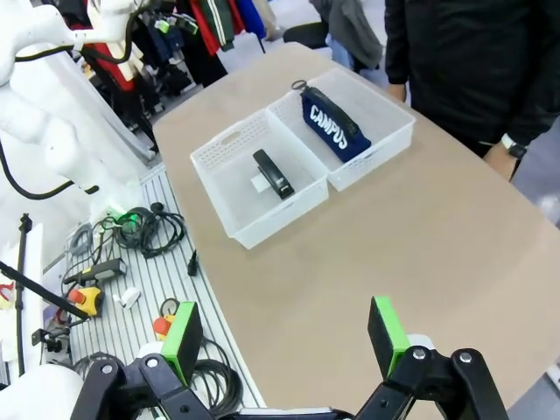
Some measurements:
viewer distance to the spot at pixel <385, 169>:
61.8cm
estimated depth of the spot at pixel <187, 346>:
11.5cm
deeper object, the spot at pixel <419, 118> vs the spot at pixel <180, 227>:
the spot at pixel <180, 227>
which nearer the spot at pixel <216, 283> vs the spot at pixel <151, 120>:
the spot at pixel <216, 283>
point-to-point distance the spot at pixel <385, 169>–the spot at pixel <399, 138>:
7.0cm
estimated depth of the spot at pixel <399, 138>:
58.2cm
